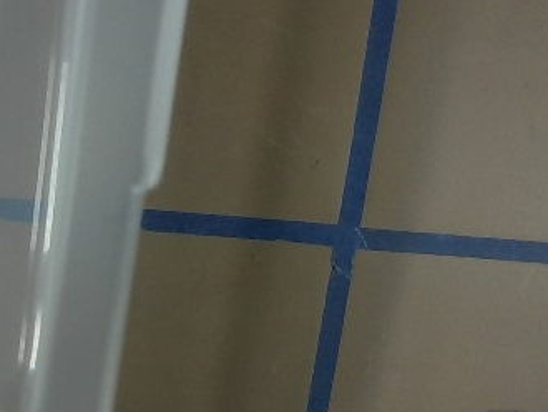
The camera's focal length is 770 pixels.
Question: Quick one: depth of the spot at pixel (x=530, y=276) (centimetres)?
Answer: About 36.1 cm from the camera.

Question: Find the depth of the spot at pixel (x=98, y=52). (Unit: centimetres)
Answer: The depth is 29.9 cm.

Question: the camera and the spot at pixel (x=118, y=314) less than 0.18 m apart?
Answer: No

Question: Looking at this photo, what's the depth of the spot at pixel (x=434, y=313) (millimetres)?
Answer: Estimated at 360 mm.

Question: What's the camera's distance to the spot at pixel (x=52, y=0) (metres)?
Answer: It's about 0.289 m away.

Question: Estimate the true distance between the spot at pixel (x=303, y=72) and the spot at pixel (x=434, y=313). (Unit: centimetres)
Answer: roughly 12.7 cm

